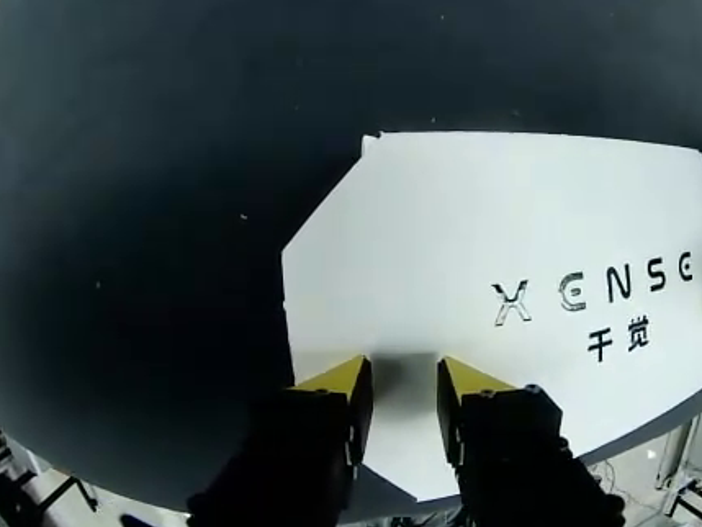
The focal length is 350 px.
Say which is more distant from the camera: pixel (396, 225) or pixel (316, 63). pixel (316, 63)
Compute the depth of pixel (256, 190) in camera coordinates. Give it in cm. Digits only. 15.8
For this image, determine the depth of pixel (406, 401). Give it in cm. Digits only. 12.0
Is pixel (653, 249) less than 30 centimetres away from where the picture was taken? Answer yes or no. Yes
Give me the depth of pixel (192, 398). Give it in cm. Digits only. 16.5
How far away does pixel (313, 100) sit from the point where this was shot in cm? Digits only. 15.5
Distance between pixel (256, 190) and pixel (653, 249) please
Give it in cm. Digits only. 19.6
